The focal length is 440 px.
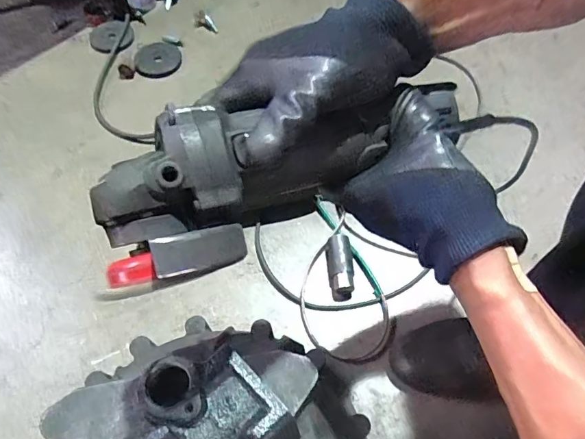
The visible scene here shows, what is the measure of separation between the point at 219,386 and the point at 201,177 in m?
0.155

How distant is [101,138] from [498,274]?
0.792m

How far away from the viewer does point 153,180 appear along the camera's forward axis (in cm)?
25.2

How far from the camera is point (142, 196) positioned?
9.94 inches

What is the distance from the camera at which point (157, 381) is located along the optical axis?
303 mm

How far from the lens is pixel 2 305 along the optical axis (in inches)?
26.00

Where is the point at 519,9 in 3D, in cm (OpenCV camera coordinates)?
(15.9, -14.3, 32.3)

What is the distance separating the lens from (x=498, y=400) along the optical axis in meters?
0.532

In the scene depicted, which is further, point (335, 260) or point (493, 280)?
point (335, 260)

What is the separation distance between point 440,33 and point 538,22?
8.2cm

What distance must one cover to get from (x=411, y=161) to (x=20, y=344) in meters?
0.629

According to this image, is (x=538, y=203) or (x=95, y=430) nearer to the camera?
(x=95, y=430)

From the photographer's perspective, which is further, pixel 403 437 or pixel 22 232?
pixel 22 232

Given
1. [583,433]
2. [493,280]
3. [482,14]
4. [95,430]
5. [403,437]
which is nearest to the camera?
[583,433]

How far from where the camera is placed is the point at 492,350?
9.76 inches

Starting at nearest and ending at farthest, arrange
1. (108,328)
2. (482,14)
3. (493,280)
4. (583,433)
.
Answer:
(583,433), (493,280), (482,14), (108,328)

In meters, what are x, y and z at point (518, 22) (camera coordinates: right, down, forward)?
(0.162, -0.138, 0.329)

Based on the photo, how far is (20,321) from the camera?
2.141ft

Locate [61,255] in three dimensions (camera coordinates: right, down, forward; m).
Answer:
(-0.363, 0.061, 0.706)

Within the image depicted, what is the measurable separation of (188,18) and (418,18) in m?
0.820

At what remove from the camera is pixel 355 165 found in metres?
0.316

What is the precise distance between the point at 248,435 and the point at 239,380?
0.039 metres

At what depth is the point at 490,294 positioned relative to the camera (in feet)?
0.831
